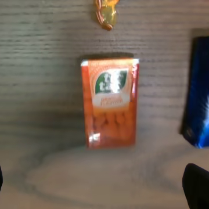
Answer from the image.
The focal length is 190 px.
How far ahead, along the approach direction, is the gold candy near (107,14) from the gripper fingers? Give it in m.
roughly 0.065 m

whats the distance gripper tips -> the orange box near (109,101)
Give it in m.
roughly 0.049 m

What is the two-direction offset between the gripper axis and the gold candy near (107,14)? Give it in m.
right: 0.008 m; up: 0.073 m

